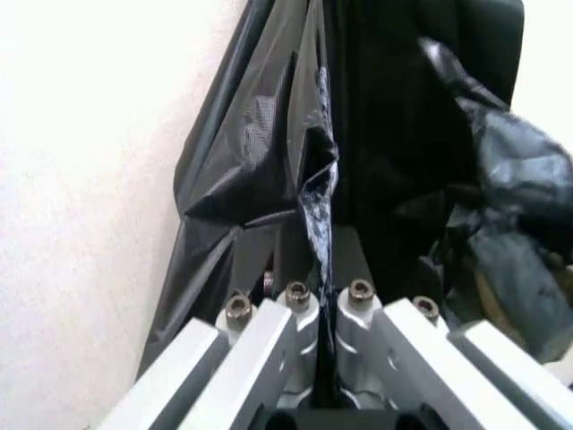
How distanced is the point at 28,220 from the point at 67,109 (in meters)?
0.069

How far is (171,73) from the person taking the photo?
0.712 feet

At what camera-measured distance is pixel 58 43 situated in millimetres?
189

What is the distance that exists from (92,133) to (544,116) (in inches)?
20.00

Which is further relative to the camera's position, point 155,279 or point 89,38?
point 155,279

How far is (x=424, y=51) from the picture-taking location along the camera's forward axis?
19.4 cm

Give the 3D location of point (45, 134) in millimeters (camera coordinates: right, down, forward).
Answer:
(-167, -43, 200)

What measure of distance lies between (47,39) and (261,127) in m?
0.158

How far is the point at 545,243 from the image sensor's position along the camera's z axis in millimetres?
183

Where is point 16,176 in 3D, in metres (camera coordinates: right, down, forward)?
(-0.187, -0.022, 0.201)

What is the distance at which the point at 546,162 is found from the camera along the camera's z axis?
17.8cm

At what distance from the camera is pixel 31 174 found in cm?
20.4

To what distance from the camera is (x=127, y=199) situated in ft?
0.757

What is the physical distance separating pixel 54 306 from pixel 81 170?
0.090 m

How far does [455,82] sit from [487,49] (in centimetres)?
3.4

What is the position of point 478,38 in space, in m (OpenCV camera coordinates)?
(0.135, -0.093, 0.200)

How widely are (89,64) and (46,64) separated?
2.5cm

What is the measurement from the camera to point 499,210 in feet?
0.631

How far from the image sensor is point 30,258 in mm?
218
